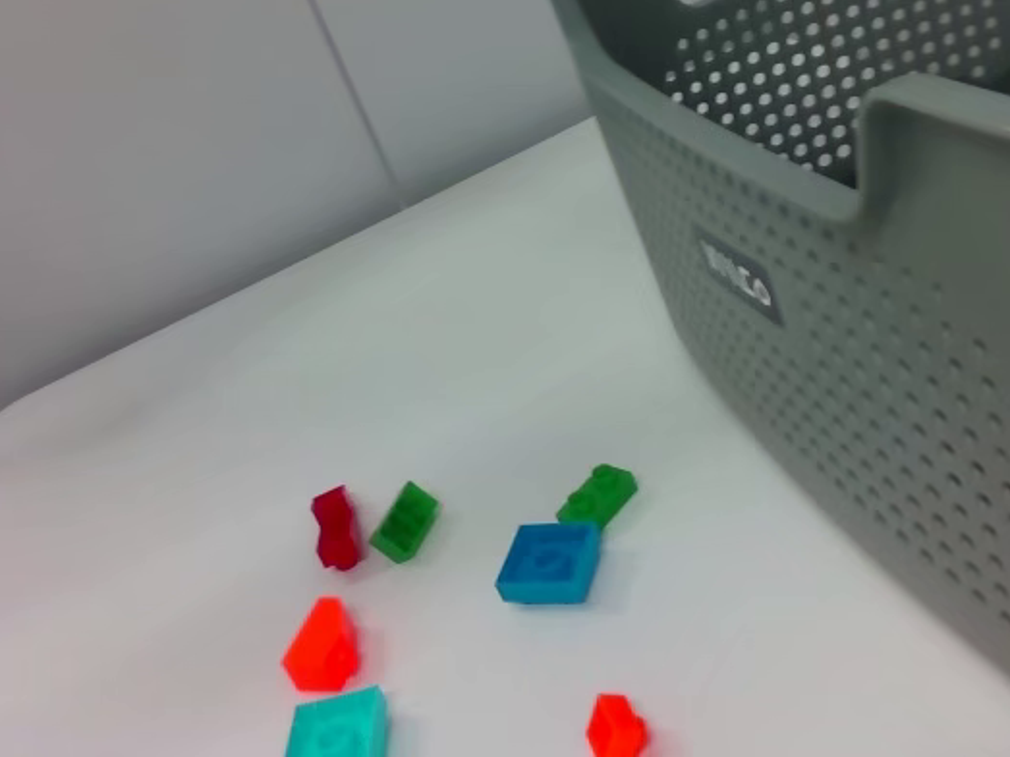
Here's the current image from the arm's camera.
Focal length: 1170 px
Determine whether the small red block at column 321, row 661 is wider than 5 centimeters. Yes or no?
no
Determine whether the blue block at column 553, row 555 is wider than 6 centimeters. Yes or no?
no
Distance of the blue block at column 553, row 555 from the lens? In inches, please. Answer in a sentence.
In camera coordinates, the blue block at column 553, row 555 has a depth of 16.9 inches.
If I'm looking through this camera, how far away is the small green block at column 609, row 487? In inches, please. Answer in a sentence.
Looking through the camera, the small green block at column 609, row 487 is about 17.8 inches away.
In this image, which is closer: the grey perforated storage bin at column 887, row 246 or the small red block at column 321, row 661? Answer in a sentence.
Weighing the grey perforated storage bin at column 887, row 246 against the small red block at column 321, row 661 for camera distance, the nearer is the grey perforated storage bin.
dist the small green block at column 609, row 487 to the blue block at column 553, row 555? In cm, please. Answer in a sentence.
The actual distance between the small green block at column 609, row 487 and the blue block at column 553, row 555 is close to 3.9 centimeters.
